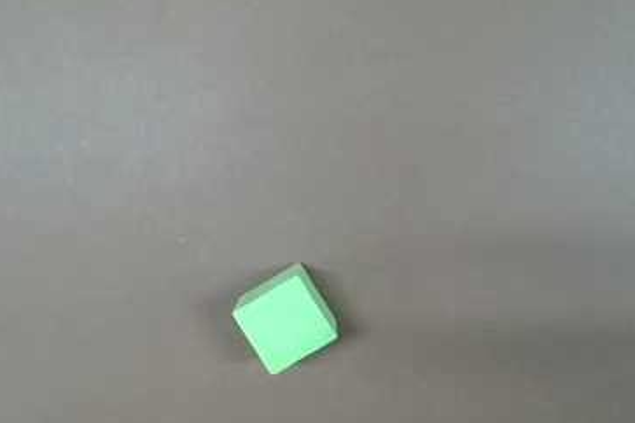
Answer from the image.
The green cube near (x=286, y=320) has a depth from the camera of 0.529 m.
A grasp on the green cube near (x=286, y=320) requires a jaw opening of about 0.064 m.
